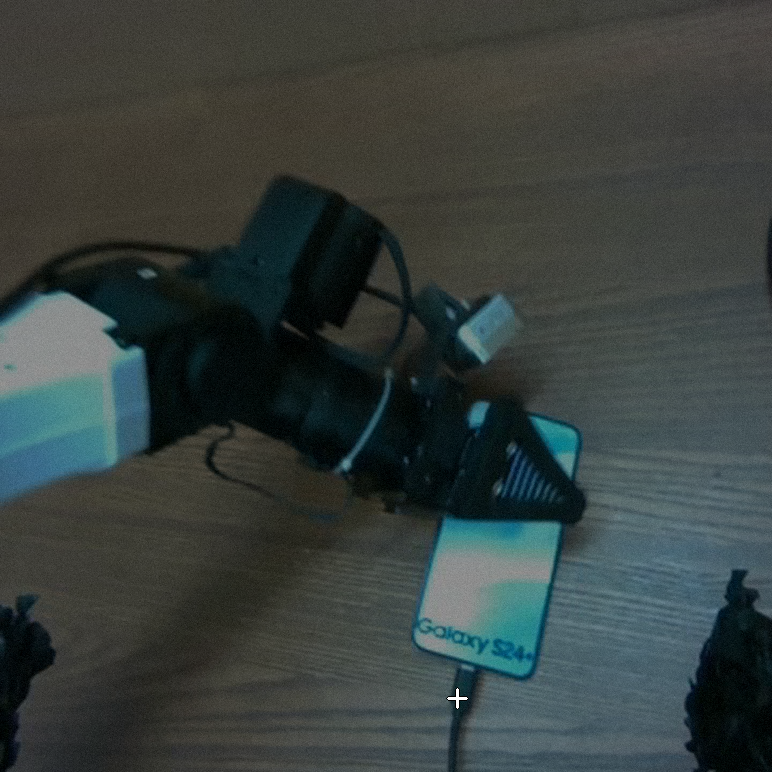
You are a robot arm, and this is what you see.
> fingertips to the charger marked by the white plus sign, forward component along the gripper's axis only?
About 0.227 m.
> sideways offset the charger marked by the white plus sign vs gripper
Right: 0.050 m.
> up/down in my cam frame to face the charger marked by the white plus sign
Down.
